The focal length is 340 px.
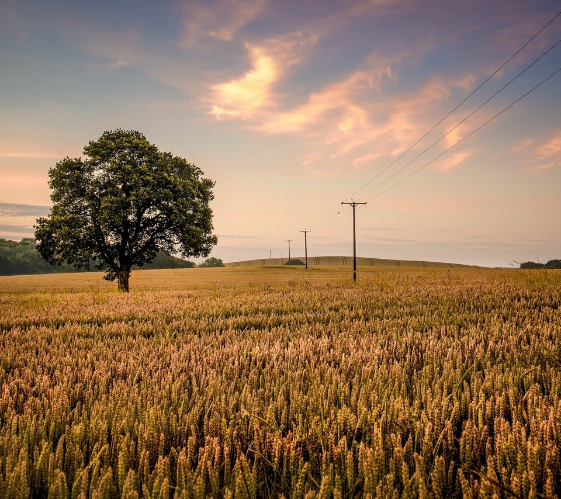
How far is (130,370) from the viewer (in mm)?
3436

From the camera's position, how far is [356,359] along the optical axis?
3.55 m

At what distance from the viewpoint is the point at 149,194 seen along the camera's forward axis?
22.4 metres

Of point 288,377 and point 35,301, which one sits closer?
point 288,377

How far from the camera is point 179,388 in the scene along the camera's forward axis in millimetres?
2838

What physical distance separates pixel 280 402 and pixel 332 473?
2.57 ft

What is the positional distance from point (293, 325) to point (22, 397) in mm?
4070

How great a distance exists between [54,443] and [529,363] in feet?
14.0

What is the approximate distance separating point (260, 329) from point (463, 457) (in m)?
4.58

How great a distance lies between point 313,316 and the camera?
695 cm

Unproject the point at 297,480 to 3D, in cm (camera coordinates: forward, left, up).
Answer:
(164, -8, -112)

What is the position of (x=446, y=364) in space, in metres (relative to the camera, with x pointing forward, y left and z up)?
(3.24, -1.59, -1.10)

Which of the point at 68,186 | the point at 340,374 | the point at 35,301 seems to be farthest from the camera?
the point at 68,186

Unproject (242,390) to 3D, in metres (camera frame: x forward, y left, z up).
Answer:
(2.88, 0.33, -1.20)

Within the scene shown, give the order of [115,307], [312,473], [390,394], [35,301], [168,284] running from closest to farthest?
[312,473] → [390,394] → [115,307] → [35,301] → [168,284]

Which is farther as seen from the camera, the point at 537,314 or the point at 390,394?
the point at 537,314

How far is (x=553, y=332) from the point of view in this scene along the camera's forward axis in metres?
4.74

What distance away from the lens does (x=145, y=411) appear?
2.27 m

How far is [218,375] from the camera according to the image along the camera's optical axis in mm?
3139

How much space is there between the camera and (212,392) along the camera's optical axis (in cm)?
262

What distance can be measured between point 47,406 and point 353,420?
221 centimetres

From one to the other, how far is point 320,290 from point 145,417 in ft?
37.2

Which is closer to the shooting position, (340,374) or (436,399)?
(436,399)
